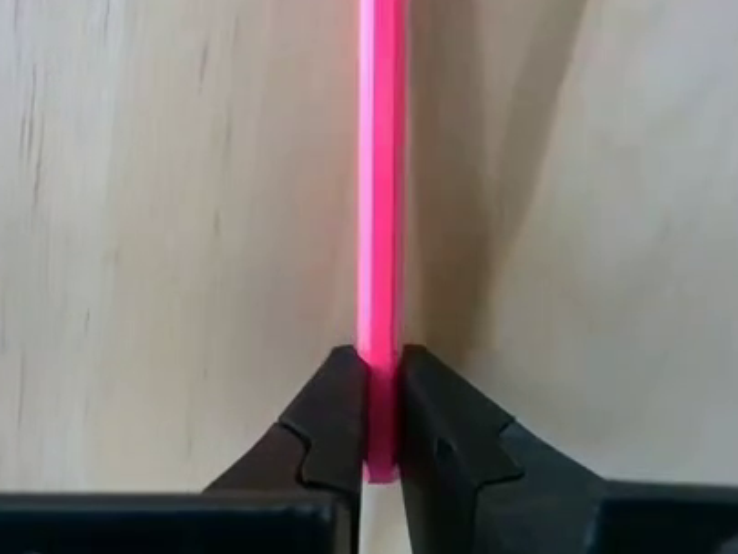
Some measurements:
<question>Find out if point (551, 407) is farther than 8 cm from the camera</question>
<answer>yes</answer>
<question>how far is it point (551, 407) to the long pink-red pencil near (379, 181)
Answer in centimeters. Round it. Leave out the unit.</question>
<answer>6</answer>
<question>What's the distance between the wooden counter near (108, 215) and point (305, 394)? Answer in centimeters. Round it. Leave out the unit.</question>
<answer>6</answer>
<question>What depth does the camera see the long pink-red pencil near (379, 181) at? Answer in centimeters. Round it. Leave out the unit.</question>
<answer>10</answer>
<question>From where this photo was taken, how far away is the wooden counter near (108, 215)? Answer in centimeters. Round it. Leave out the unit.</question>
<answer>11</answer>
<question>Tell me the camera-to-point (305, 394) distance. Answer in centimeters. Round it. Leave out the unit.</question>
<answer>8</answer>
